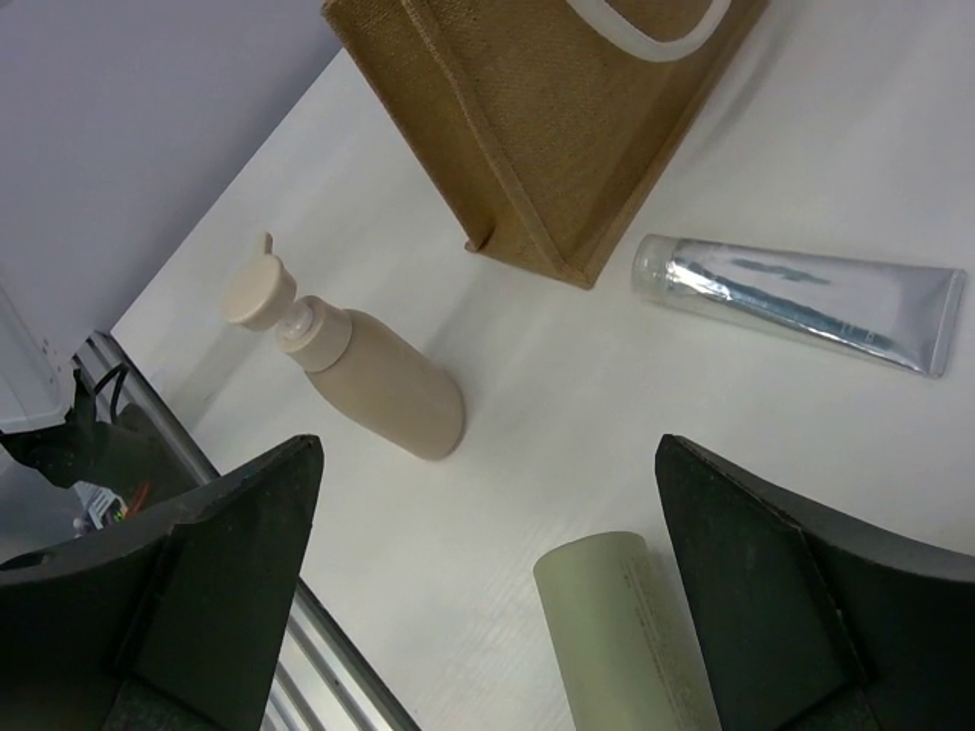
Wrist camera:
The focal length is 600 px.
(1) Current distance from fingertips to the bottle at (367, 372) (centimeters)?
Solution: 26.1 centimeters away.
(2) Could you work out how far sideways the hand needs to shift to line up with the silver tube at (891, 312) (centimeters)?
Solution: Close to 25.1 centimeters right.
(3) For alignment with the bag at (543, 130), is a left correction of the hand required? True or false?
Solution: False.
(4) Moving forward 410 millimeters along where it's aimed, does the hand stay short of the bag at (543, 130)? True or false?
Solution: False.
